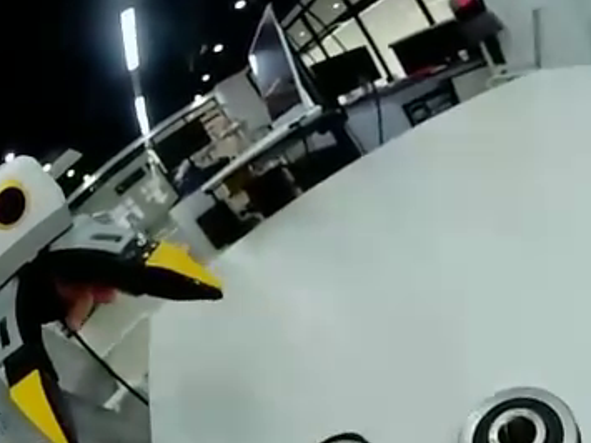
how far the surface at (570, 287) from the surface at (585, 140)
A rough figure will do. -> Approx. 246 mm
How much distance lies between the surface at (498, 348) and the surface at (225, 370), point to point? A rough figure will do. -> Approx. 189 mm
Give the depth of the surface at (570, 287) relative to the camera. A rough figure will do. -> Approx. 138 mm
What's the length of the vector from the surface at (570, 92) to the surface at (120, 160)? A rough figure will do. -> Approx. 4581 mm
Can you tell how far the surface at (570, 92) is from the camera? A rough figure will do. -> Approx. 468 mm
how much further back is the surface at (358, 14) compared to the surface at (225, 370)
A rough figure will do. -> Approx. 3230 mm
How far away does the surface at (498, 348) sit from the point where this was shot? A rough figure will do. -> Approx. 133 mm
